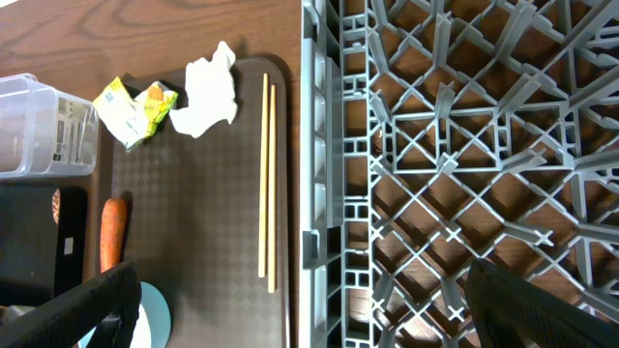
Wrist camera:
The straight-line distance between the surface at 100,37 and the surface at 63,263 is 13.8 inches.
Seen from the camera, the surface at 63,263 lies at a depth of 17.2 inches.
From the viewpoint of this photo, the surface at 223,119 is 15.6 inches away.
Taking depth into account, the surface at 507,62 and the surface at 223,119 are 12.2 inches apart.
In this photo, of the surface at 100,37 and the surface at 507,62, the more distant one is the surface at 100,37.
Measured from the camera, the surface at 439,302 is 11.6 inches away.
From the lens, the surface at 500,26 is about 11.5 inches away.
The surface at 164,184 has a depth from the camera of 16.6 inches.
